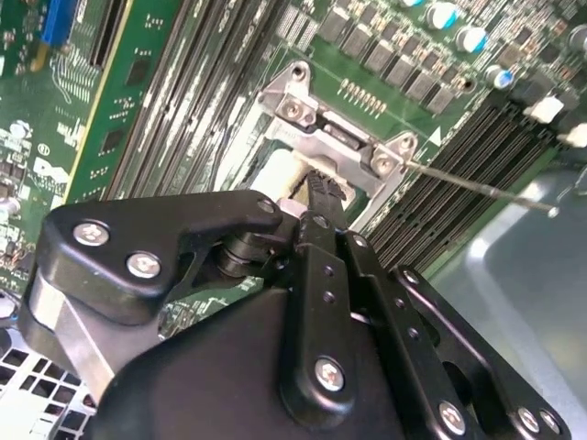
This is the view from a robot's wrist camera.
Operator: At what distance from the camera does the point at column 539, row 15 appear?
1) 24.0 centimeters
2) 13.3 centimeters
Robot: 2
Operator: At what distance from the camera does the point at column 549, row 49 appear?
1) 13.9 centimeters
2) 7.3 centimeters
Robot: 1
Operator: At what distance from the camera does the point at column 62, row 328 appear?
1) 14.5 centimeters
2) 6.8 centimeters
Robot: 2
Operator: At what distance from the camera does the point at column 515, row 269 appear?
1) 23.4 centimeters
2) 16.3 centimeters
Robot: 2
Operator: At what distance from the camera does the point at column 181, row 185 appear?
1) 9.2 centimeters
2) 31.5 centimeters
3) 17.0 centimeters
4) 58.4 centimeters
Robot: 3
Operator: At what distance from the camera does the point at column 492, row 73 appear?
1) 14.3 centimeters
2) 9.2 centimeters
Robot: 1
